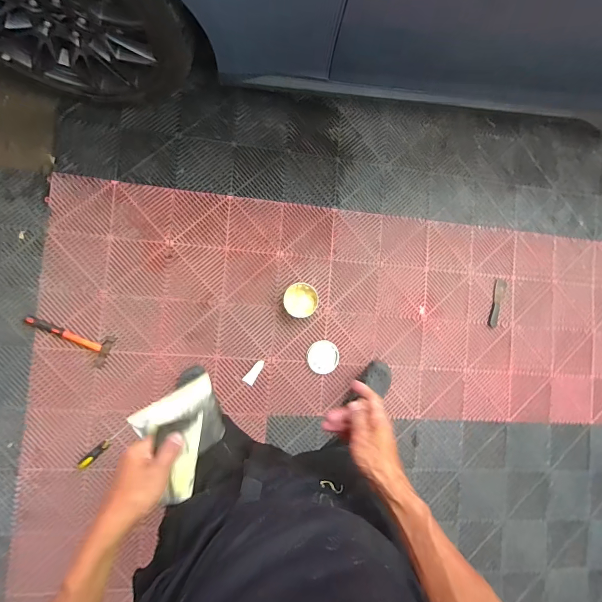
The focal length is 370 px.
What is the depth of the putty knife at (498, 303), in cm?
152.9
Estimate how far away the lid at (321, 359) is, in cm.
140.2
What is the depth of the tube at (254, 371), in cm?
135.9
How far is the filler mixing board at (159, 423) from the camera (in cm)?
56.7
